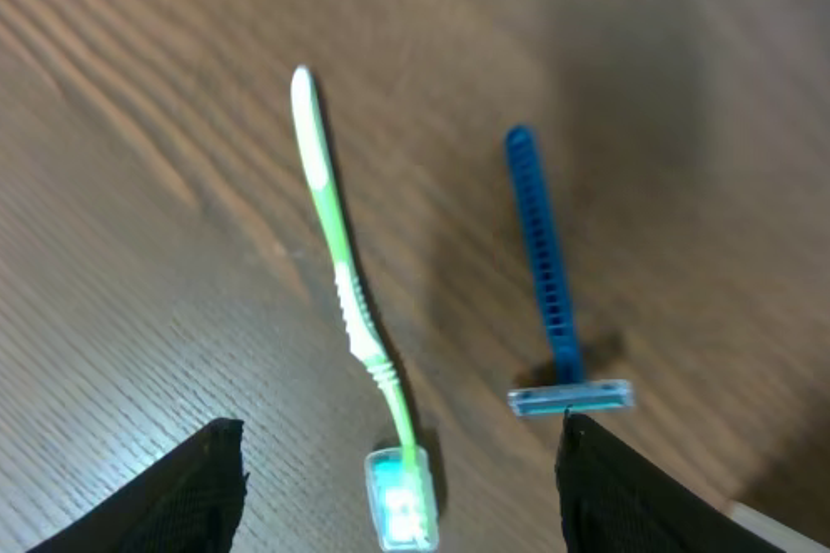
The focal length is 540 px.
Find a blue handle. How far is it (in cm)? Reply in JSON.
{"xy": [525, 167], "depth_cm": 22.2}
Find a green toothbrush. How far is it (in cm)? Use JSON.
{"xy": [398, 468], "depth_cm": 20.3}
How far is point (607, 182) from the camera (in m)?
0.231
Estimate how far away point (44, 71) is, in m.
0.226
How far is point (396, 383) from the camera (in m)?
0.213
